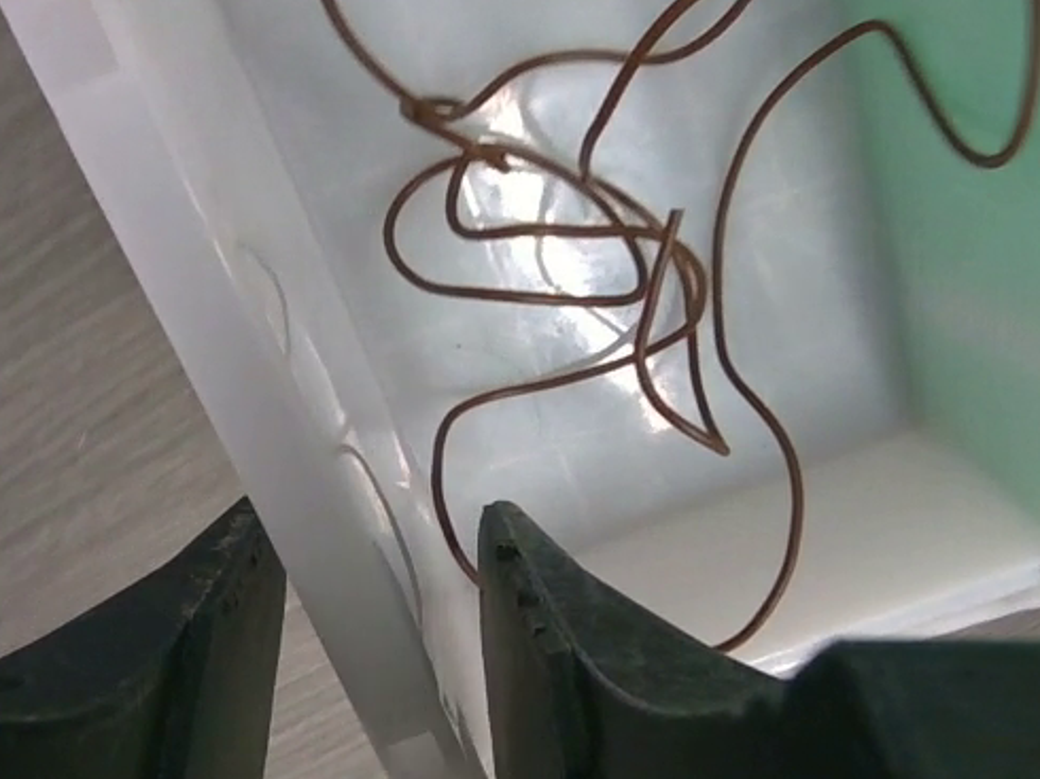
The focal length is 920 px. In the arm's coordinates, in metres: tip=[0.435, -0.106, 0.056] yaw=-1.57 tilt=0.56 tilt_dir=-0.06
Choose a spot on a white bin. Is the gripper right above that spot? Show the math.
White bin: pixel (1009, 332)
Where the gripper would land: (376, 512)
Gap right in the picture ~ 0.115 m
Gap up in the picture ~ 0.026 m
Picture right, in the arm's axes = (cos(yaw), sin(yaw)) = (cos(-1.57), sin(-1.57)) = (0.001, -1.000)
Picture up, in the arm's axes = (-sin(yaw), cos(yaw)) = (1.000, 0.001)
Move = gap right * picture right + gap up * picture up = 0.115 * (0.001, -1.000) + 0.026 * (1.000, 0.001) = (0.026, -0.115) m
Target = tip + move = (0.435, -0.106) + (0.026, -0.115) = (0.461, -0.221) m
Distance to move = sqrt(0.026**2 + (-0.115)**2) = 0.118 m
Lined up (within 0.02 m)? 0.118 >= 0.02, so no
